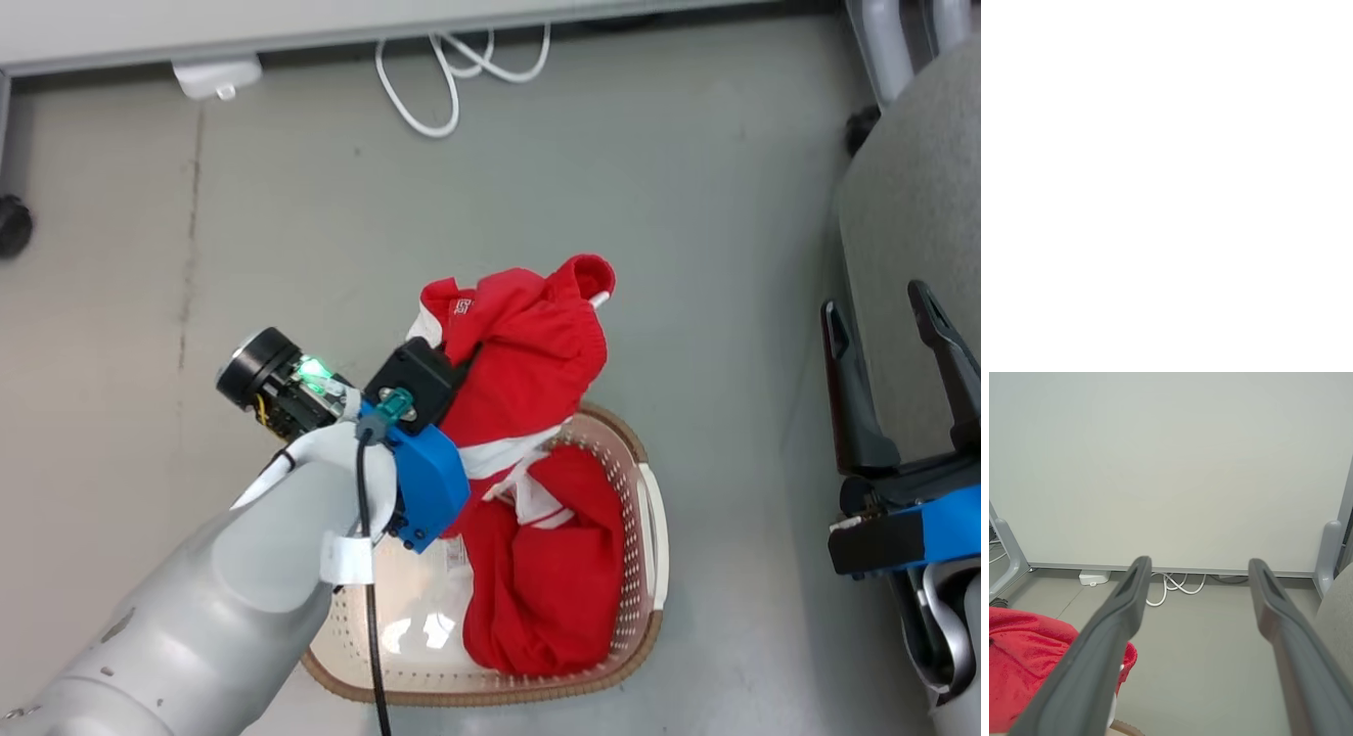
What is the depth value of the spot at pixel <1105, 668>, in inches?
Answer:
2.7 inches.
What's the distance from my viewpoint to the spot at pixel <1279, 561>, in inches?
Answer:
26.0 inches.
Taking depth into account, what's the distance between the spot at pixel <1105, 668> and the spot at pixel <1305, 480>, in inches?
Answer:
23.5 inches.
Estimate the distance from the camera to the spot at pixel <1193, 426>. Report lengths in inches.
Answer:
20.8 inches.
What depth would a depth sensor at the camera report for the spot at pixel <1344, 541>, in inches?
Answer:
23.7 inches.
I want to know how far the spot at pixel <1057, 596> is from the camera. Report lengths in inches.
Answer:
33.4 inches.
Which of these is closer to the viewer: the spot at pixel <1305, 480> or the spot at pixel <1048, 591>?
Answer:
The spot at pixel <1305, 480>.
